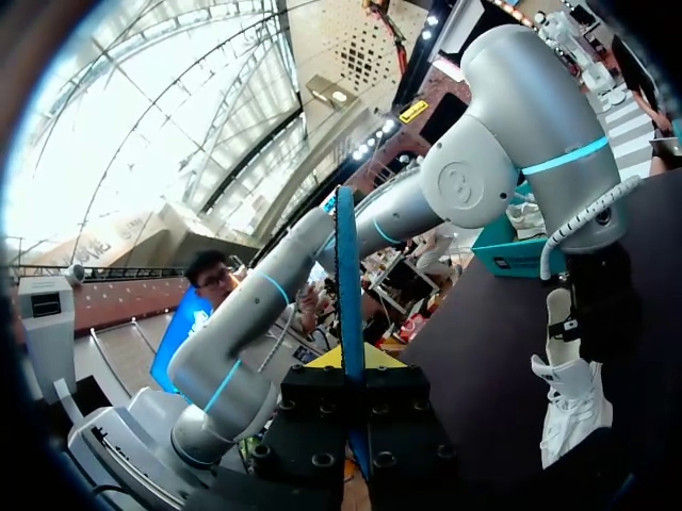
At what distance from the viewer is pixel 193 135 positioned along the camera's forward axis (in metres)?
3.513

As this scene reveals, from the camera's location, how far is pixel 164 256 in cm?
397.7

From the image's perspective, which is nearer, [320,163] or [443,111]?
[443,111]

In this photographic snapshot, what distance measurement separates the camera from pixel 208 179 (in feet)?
15.805

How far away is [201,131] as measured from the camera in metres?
3.655

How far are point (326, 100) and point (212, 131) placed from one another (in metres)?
3.440

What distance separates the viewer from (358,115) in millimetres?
5775

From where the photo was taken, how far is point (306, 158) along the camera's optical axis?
20.925 feet

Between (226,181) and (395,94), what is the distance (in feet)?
17.994

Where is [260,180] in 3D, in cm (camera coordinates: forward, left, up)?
(624.7, 301.1, 255.5)

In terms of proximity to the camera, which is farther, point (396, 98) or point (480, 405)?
point (396, 98)

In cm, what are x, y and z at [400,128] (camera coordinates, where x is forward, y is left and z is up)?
(606.0, -136.3, 420.0)

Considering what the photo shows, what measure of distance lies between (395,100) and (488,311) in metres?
6.852

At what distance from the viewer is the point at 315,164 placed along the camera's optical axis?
662.1 cm

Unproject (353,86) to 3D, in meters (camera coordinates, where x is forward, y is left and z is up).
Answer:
(5.018, 0.099, 5.050)

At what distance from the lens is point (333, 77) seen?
15.612 ft

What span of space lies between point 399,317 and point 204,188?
585.3 cm

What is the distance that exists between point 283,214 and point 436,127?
5.770m

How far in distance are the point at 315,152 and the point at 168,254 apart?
515.2 cm

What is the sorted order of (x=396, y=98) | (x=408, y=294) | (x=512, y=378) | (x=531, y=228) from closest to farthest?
(x=512, y=378), (x=531, y=228), (x=408, y=294), (x=396, y=98)

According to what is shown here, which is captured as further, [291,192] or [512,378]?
[291,192]

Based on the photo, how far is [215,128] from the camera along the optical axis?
3.936 meters

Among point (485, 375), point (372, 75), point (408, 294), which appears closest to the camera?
point (485, 375)
